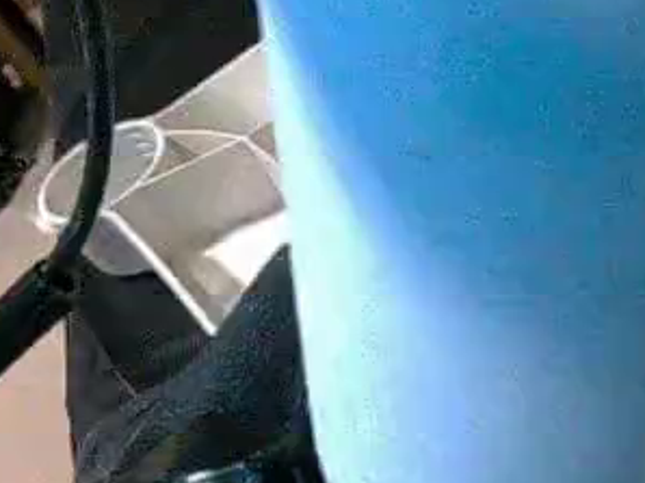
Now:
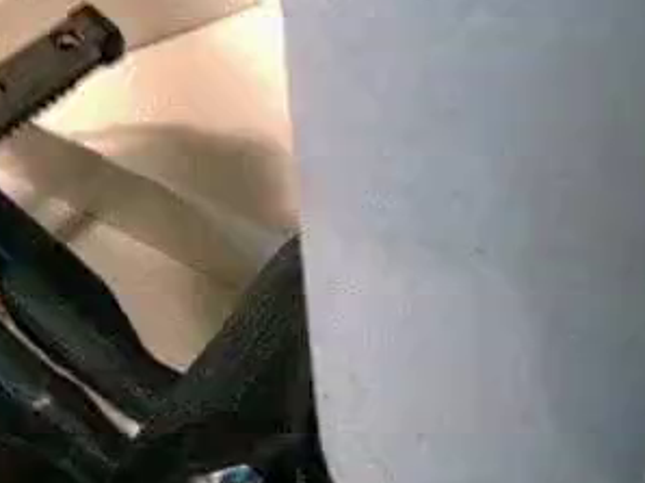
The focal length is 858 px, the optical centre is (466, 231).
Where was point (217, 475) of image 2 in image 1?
on the gripper
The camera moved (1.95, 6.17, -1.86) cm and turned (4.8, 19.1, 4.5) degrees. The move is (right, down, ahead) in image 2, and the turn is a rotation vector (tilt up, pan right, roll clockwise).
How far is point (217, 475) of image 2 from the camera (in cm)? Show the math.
In image 1: it moves with the camera, so can't triangulate
Depth by eye ≈ 6.8 cm
